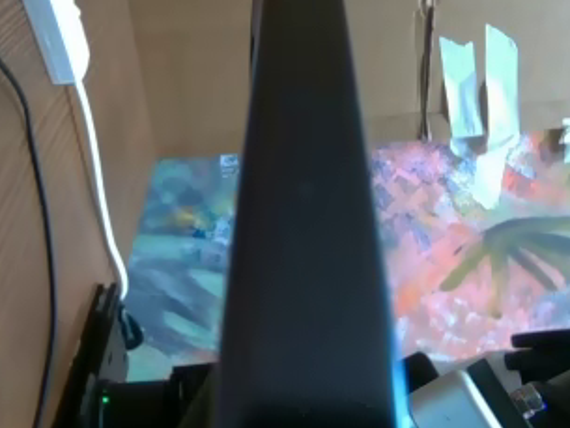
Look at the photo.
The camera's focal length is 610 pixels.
70 centimeters — is the brightly painted sheet located at (x=552, y=258) closer than that to the camera?
a) No b) Yes
a) No
Checking: how far is the spot at pixel (x=404, y=215) from my camera right now?
a) 51.9 centimeters b) 112.3 centimeters c) 76.4 centimeters
b) 112.3 centimeters
Camera distance of the spot at pixel (x=169, y=51)?
a) 58.6 centimeters b) 139.8 centimeters c) 90.5 centimeters
c) 90.5 centimeters
